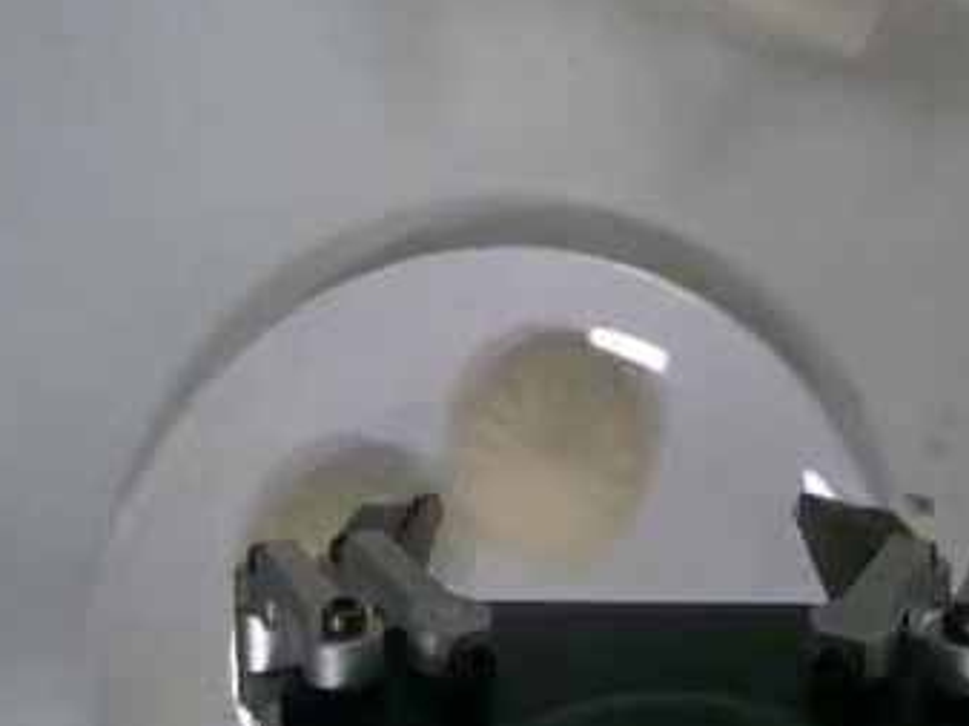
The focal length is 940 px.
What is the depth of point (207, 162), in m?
0.387
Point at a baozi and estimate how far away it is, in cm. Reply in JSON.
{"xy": [551, 434], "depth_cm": 39.2}
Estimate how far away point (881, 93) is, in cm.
43.3
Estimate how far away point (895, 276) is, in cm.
42.8
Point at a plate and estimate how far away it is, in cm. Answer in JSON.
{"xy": [227, 420], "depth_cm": 35.9}
